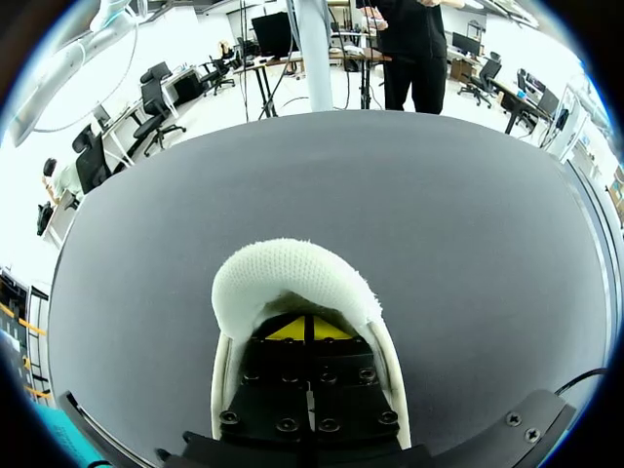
By my estimate, point (464, 197) is 19 centimetres from the camera.
The Euclidean distance from point (410, 128) to point (464, 197) measures 15 centimetres.
Between point (162, 249) and point (177, 97), the greater distance from the camera belongs to point (177, 97).
The z-distance from the camera to point (410, 128) is 26 centimetres.
From the viewpoint of this photo, point (242, 94) is 246 centimetres away.
